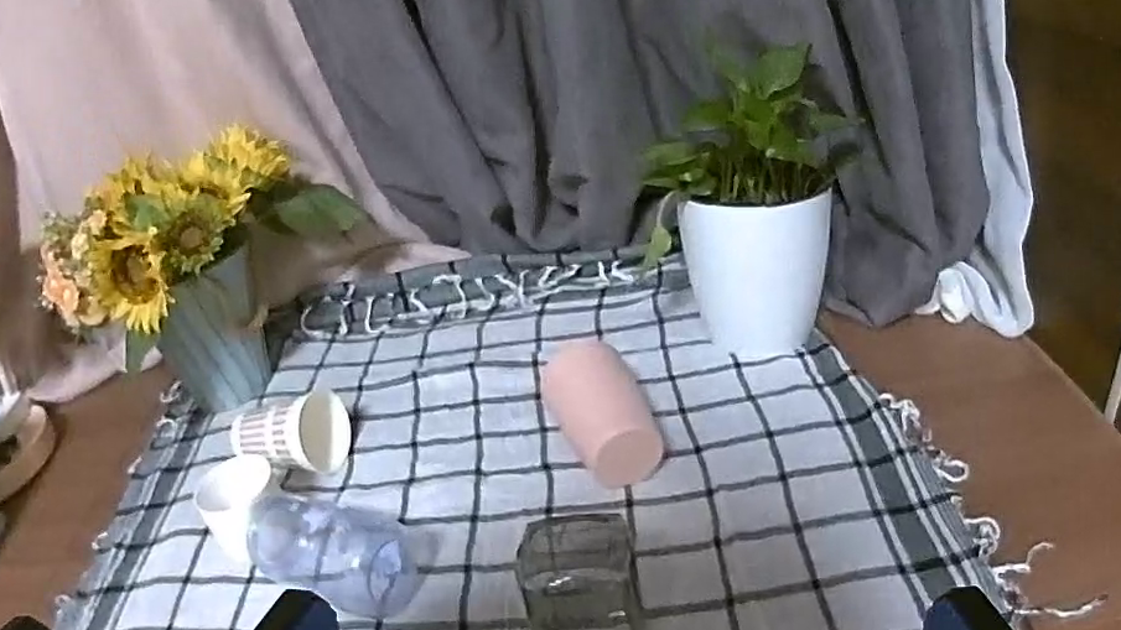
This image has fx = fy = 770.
From the camera, how far is the upright white cup located at column 234, row 500? (Unit: cm)
Write skip for anything that's not in the picture.
53.8

Locate a patterned paper cup and estimate the distance from the camera (cm). Write skip for anything that's not in the picture.
column 296, row 430, 59.2 centimeters

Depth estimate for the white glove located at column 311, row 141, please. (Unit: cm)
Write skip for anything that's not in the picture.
skip

Is a pink cup in the frame? Return a boolean.
True

